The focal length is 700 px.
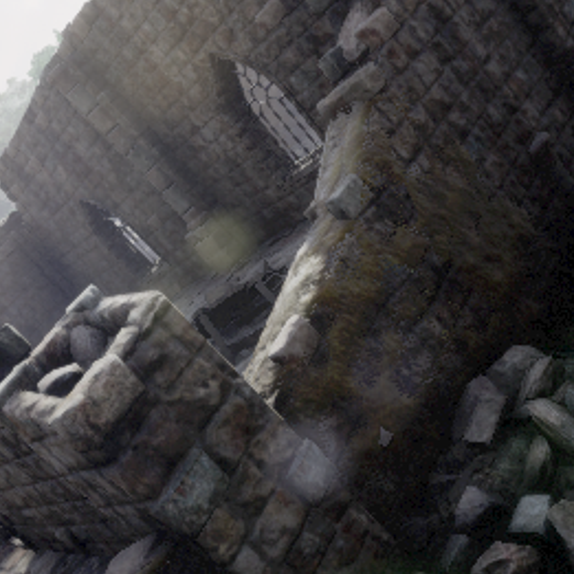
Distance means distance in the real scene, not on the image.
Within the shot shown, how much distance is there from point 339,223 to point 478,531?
3.65m

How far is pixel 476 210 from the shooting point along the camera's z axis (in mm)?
9493

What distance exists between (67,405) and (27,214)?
20.6 metres

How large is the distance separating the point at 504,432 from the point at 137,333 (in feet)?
13.3

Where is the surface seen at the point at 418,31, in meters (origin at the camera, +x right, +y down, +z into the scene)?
(1.77, -3.41, 9.87)

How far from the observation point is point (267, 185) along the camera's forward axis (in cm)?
1731

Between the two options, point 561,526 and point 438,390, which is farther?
point 438,390

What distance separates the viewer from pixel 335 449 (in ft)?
23.1

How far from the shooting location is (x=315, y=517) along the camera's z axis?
628cm

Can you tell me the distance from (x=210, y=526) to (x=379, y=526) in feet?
6.23

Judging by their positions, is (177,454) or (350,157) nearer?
(177,454)

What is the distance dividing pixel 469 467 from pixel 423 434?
0.74 metres

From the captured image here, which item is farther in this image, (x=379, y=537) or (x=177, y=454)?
(x=379, y=537)

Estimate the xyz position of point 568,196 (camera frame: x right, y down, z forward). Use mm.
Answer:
(4234, -1326, 10937)

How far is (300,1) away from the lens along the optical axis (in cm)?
1358

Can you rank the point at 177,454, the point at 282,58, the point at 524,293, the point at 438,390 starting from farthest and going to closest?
1. the point at 282,58
2. the point at 524,293
3. the point at 438,390
4. the point at 177,454

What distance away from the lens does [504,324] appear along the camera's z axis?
29.6ft

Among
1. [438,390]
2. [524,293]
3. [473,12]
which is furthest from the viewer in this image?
[473,12]

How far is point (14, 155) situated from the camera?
21918 millimetres

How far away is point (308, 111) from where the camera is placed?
1512cm

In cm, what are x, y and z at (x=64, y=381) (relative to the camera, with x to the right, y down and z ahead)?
(-192, 83, 596)

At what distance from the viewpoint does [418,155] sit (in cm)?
916

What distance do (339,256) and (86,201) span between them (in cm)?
1564
